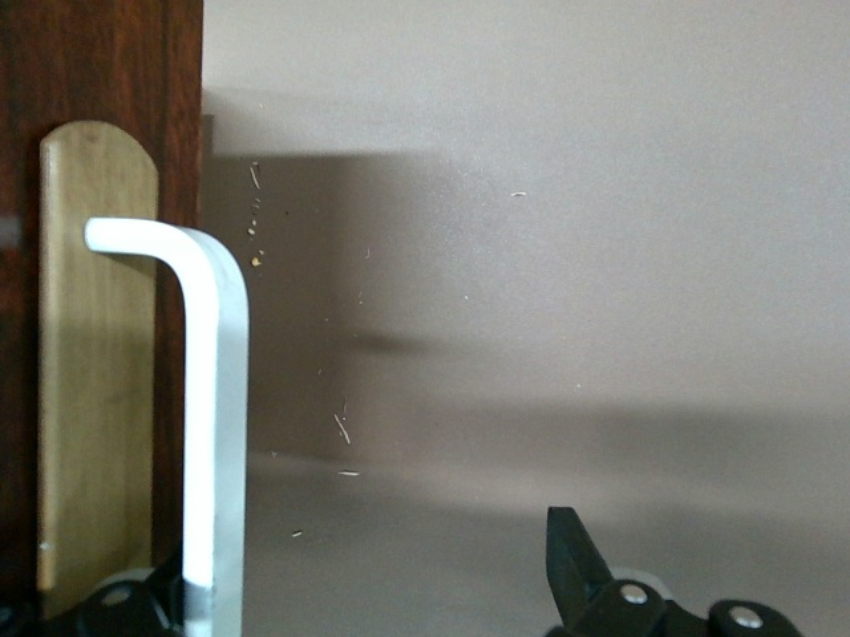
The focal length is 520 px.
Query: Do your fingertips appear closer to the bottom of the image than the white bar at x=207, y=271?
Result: Yes.
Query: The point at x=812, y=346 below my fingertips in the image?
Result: No.
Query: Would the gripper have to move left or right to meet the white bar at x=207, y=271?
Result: It's left for the white bar at x=207, y=271.
